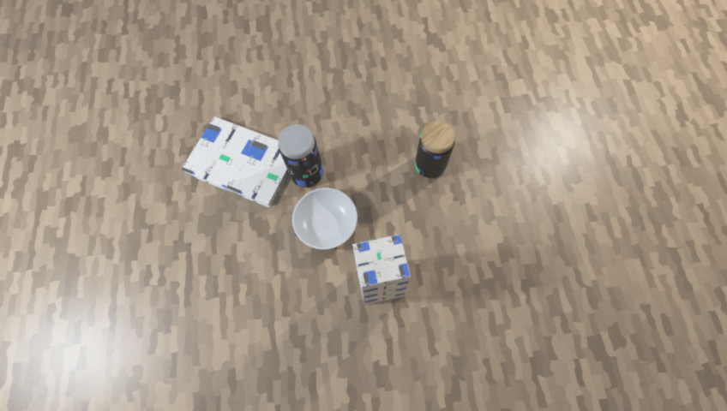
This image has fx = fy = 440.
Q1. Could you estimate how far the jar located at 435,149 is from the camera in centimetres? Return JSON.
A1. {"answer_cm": 78.9}

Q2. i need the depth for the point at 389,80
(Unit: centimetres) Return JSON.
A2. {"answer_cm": 99.2}

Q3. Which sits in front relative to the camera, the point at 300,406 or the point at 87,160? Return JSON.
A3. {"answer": "point at 300,406"}

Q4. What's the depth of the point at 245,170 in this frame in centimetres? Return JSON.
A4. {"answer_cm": 90.2}

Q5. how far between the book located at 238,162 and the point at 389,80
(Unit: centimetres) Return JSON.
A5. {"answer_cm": 38.1}

